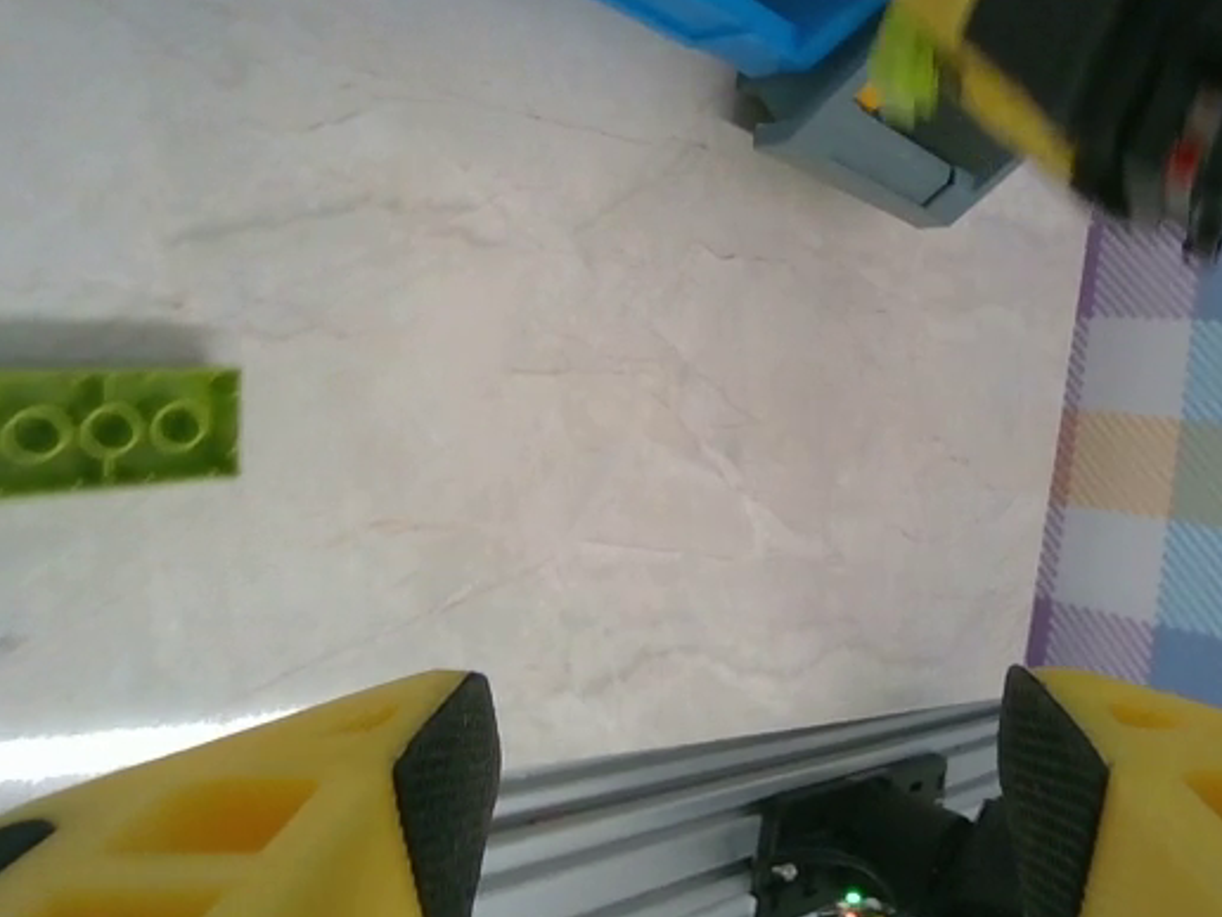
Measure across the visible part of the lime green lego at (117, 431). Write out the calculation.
True size ≈ 2.9 cm
Opposite edges: (117, 373), (117, 484)
Size in the image = 484 - 373 = 111 px
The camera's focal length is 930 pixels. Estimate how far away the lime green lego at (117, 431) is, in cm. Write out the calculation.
Depth = focal length × true size / size in the image = 930 × 2.9 / 111 = 24.3 cm
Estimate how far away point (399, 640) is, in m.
0.331
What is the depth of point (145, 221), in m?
0.261
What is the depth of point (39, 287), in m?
0.243
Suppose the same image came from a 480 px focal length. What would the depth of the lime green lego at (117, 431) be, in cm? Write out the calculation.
Depth = focal length × true size / size in the image = 480 × 2.9 / 111 = 12.5 cm
